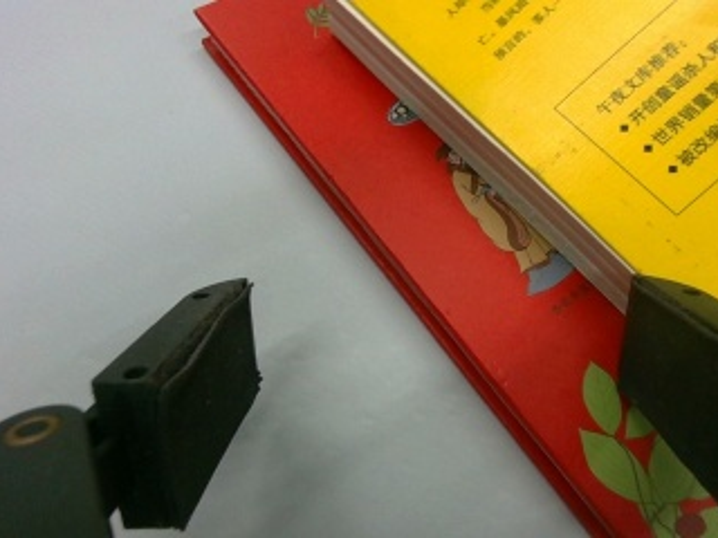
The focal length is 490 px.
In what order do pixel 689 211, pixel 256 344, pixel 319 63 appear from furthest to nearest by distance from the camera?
pixel 319 63 → pixel 256 344 → pixel 689 211

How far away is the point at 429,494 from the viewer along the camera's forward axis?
102 mm

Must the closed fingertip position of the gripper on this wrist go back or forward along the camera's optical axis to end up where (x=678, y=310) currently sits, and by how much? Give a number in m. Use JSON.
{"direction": "back", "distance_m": 0.042}

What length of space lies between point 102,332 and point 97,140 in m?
0.060

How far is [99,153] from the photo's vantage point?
0.472 feet

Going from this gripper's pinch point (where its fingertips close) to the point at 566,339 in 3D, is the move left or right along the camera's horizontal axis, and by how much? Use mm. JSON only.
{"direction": "right", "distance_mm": 26}

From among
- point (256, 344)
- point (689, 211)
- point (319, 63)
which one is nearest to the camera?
point (689, 211)

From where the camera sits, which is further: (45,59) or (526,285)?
(45,59)

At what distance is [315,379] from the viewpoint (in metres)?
0.114

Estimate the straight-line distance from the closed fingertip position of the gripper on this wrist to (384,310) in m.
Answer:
0.015

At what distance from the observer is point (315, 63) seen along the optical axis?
0.466ft

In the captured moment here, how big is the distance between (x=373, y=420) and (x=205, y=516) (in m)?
0.039

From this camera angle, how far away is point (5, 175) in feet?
0.463

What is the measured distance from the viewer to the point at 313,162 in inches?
5.11

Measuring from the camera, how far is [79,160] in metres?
0.143

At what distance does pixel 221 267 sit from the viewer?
0.418ft

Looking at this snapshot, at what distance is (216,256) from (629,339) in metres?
0.097

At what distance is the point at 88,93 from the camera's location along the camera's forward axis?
15.4cm

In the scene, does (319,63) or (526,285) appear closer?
(526,285)

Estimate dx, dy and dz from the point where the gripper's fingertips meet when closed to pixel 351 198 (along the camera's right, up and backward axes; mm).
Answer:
(-21, 25, -9)

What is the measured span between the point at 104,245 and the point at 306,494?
0.081 metres

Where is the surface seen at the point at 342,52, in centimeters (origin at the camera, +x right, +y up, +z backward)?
(-0.5, 6.4, -14.4)

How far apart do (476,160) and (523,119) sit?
0.015m

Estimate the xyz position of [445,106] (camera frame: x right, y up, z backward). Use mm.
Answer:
(21, 40, -119)

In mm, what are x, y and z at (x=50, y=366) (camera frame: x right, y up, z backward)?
(-71, -23, -118)

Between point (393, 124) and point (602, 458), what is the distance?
3.72 inches

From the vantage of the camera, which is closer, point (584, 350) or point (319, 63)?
point (584, 350)
